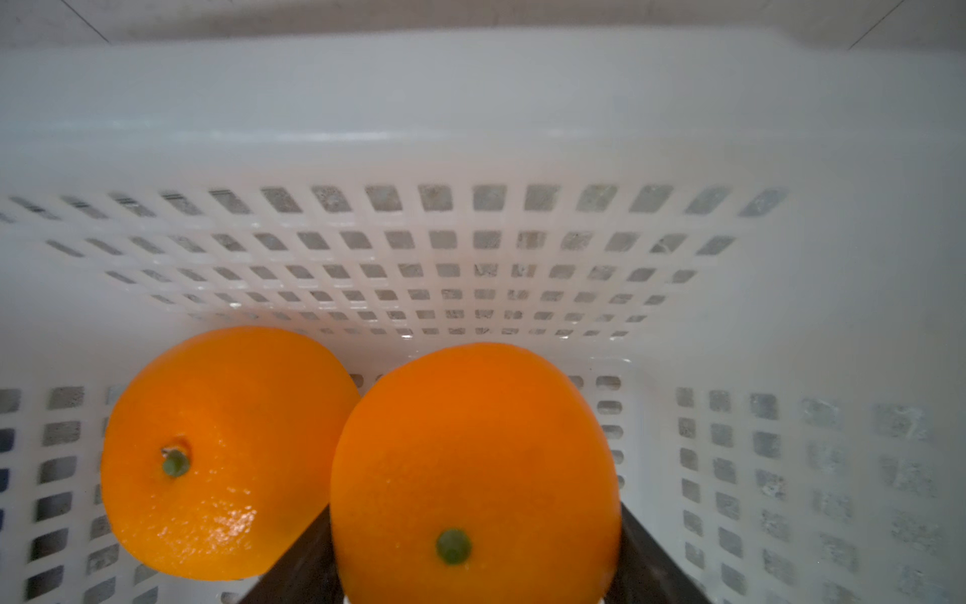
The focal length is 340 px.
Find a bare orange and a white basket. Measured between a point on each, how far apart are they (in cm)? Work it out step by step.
Bare orange: at (472, 444), depth ≈ 6.7 cm
White basket: at (470, 131), depth ≈ 5.2 cm
Difference in the image plane ≈ 5.0 cm
Depth difference = 6.7 - 5.2 = 1.5 cm
Straight-line distance = sqrt(difference in the image plane^2 + depth difference^2) = sqrt(5.0^2 + 1.5^2) = 5.2 cm
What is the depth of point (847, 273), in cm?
6.8
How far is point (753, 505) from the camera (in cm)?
9.7
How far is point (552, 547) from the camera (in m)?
0.06
